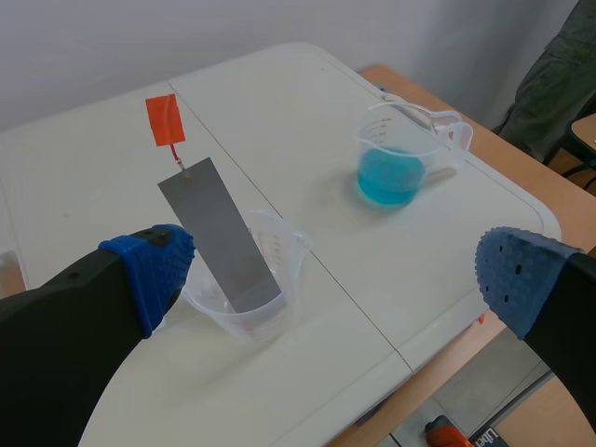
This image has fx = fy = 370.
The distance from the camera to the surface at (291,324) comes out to 33.5 cm.
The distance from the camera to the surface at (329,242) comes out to 39.3 cm.
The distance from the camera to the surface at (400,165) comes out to 38.3 cm.
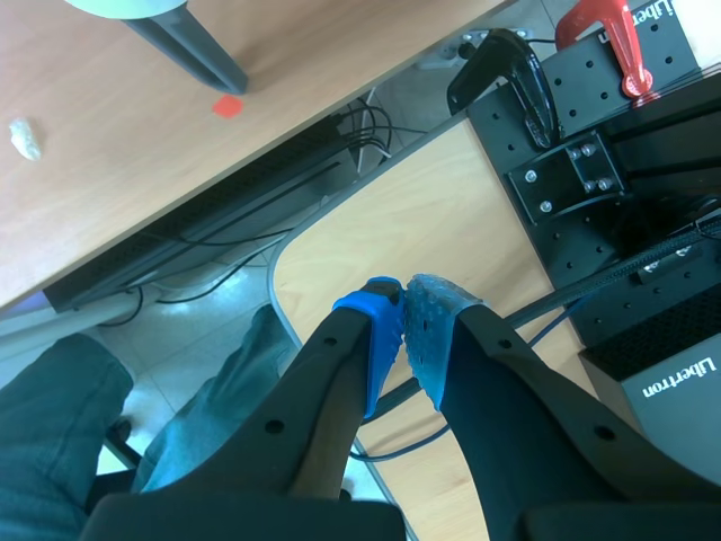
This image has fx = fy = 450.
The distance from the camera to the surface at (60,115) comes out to 41.7 cm.
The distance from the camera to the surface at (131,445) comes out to 125.6 cm.
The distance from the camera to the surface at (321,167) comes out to 62.3 cm.
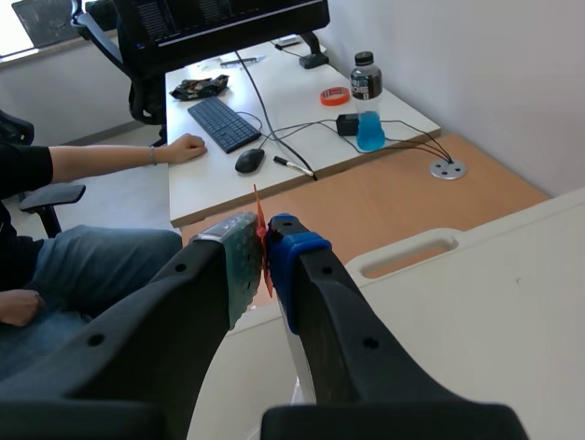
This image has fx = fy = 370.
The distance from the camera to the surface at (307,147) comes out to 95.5 cm.
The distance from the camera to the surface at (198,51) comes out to 113.3 cm.
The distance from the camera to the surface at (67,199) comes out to 115.3 cm.
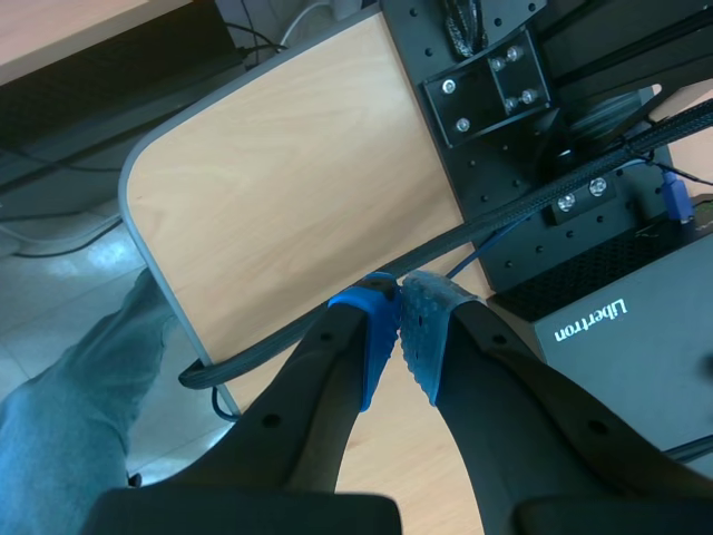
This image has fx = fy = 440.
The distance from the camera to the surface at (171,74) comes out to 46.9 cm.
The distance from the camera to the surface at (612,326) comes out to 31.9 cm.
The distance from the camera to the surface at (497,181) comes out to 35.9 cm.
